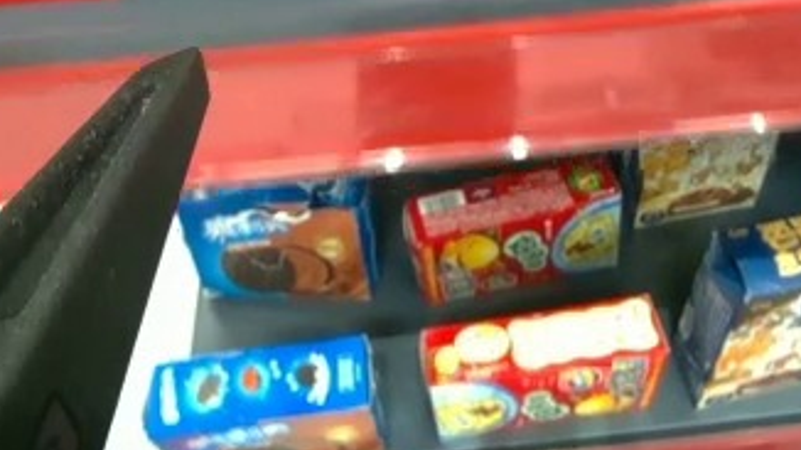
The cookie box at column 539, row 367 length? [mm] 143 millimeters
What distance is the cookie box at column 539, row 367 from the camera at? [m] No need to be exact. 0.47 meters
